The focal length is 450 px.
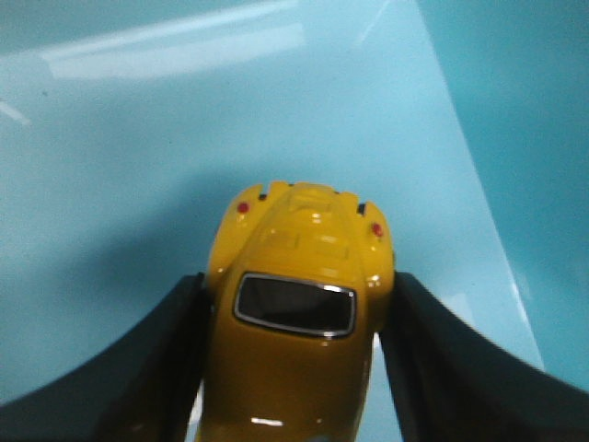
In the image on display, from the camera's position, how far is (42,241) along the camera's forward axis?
0.19m

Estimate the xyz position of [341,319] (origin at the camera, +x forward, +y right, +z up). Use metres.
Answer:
(0.097, 0.010, -0.026)

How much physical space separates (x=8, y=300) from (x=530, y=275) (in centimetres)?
22.2

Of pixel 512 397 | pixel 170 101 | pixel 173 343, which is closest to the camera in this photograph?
pixel 512 397

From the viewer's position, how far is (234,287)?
0.10 metres

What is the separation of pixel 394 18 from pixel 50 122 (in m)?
0.16

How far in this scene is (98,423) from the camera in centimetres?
6.0

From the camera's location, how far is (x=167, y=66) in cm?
20.3

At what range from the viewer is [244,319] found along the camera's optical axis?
97 mm

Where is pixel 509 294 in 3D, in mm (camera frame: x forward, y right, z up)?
(209, 98, -43)

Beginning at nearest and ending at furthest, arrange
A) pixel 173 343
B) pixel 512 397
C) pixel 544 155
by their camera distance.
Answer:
pixel 512 397 < pixel 173 343 < pixel 544 155

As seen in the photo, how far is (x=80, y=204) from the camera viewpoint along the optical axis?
7.51 inches

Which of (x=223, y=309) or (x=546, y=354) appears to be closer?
(x=223, y=309)

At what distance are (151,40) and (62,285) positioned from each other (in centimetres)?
11.2

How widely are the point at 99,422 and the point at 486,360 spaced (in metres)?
0.06

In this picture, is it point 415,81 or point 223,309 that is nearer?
point 223,309

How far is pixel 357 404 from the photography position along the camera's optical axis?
0.10 m

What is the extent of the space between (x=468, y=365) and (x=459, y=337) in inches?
0.39

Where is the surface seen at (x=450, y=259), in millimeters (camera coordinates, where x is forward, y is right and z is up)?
(208, 71, -27)

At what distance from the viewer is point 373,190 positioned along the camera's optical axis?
0.680 ft

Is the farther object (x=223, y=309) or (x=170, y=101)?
(x=170, y=101)

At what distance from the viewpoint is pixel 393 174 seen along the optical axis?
0.688 ft

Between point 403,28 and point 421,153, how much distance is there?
0.205 ft
